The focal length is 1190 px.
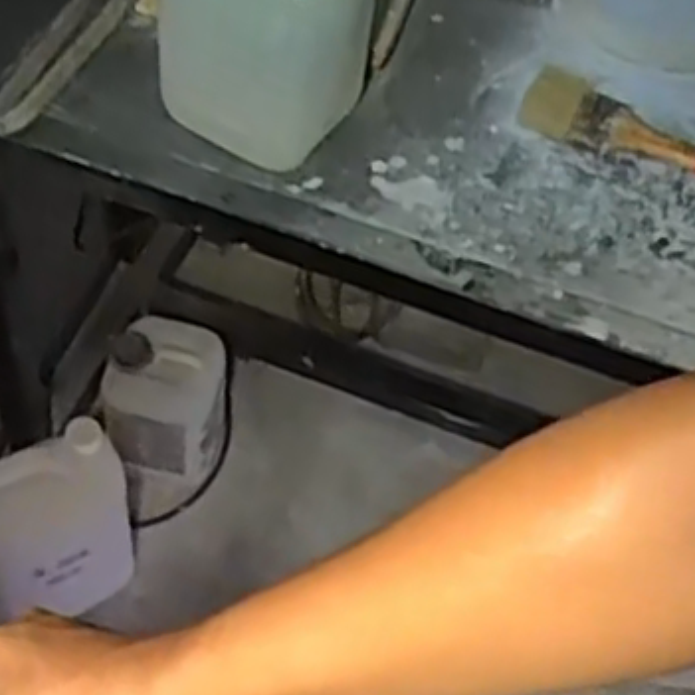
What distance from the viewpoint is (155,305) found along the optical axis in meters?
1.501

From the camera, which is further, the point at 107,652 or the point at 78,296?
the point at 78,296

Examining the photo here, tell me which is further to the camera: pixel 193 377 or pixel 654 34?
pixel 193 377

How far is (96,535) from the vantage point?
1.331 m

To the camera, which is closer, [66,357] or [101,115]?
[101,115]

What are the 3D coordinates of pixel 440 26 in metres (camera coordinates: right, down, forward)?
(0.086, -0.296, 1.087)

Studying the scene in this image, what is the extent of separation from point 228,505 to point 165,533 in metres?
0.087

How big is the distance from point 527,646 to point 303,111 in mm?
572

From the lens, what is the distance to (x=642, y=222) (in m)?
0.959

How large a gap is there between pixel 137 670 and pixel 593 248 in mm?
575

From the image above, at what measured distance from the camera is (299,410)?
163.2 centimetres

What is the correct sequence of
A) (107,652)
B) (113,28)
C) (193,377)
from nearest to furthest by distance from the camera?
(107,652)
(113,28)
(193,377)

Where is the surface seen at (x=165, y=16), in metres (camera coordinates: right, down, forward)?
(-0.138, -0.251, 0.888)

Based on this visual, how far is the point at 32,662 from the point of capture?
1.610ft

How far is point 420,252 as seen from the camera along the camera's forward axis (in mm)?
911

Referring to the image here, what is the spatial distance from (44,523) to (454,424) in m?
0.506

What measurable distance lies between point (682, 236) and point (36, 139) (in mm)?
522

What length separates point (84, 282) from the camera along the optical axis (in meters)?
1.451

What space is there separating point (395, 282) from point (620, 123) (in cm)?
25.4

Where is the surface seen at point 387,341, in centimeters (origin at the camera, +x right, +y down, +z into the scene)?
(5.5, -0.9, 166.6)

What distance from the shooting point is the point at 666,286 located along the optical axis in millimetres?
920

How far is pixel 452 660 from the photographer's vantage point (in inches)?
17.35

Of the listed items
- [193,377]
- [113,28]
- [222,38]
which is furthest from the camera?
[193,377]
